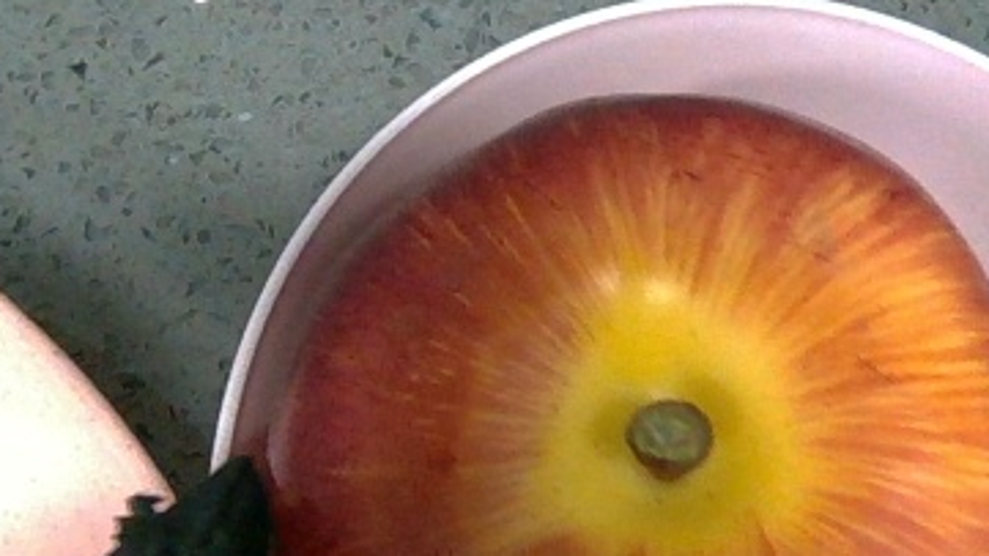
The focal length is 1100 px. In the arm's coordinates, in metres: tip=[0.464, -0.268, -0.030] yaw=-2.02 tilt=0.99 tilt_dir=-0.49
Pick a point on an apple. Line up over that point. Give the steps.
Apple: at (653, 472)
Going straight down, the gripper lands at: (703, 496)
Offset right in the picture: about -0.007 m
Offset up in the picture: about -0.002 m
Picture right, in the arm's axes = (cos(yaw), sin(yaw)) = (cos(-2.02), sin(-2.02)) = (-0.434, -0.901)
Picture up, in the arm's axes = (-sin(yaw), cos(yaw)) = (0.901, -0.434)
Move = offset right * picture right + offset up * picture up = -0.007 * (-0.434, -0.901) + (-0.002) * (0.901, -0.434) = (0.001, 0.007) m
Target = tip + move = (0.464, -0.268) + (0.001, 0.007) = (0.465, -0.261) m
Length of the move = sqrt(0.001^2 + 0.007^2) = 0.007 m
Lined up before the move (within 0.02 m)? 0.007 < 0.02, so yes
